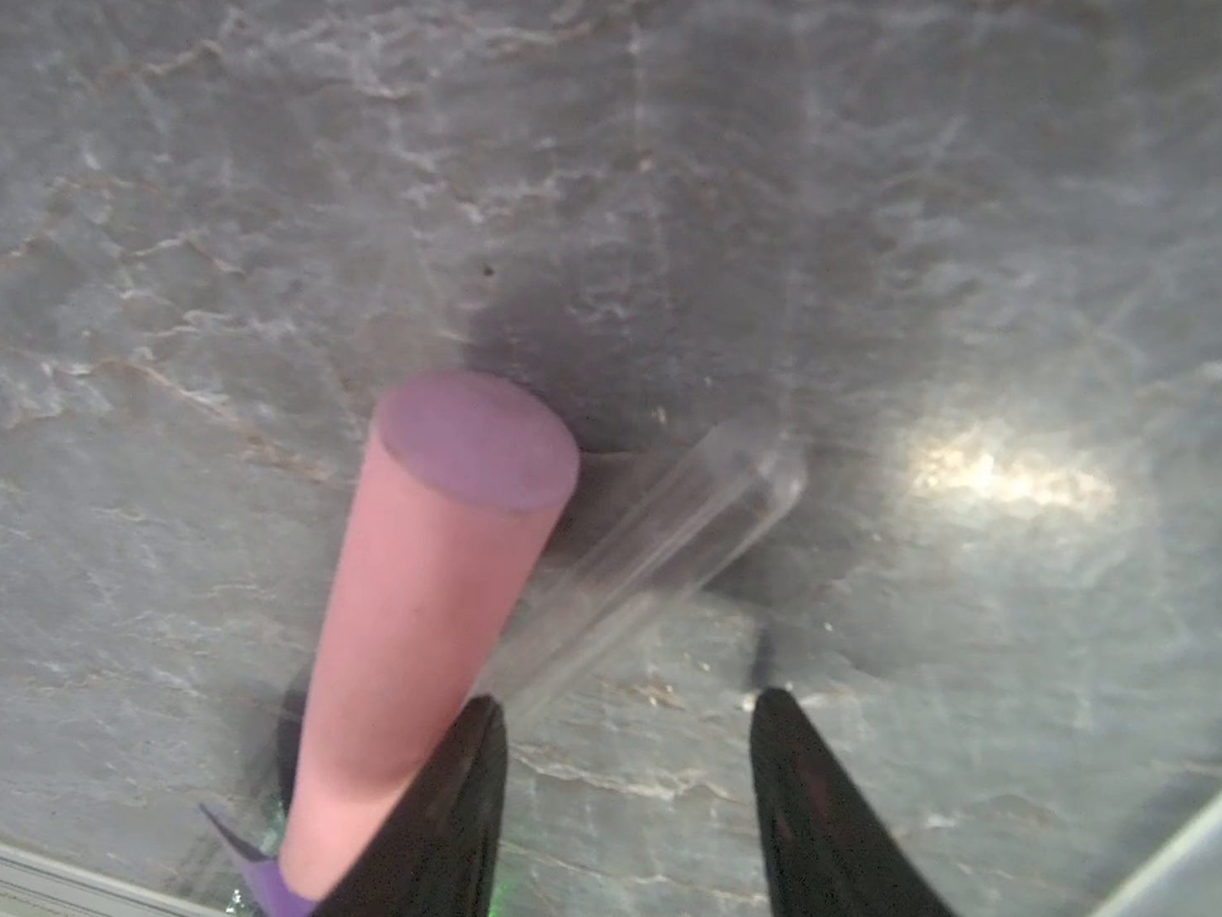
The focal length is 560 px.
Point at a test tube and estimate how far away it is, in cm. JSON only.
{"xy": [731, 489], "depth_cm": 8.1}
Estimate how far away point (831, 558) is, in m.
0.083
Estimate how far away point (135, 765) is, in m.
0.171
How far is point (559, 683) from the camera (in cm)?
11.0
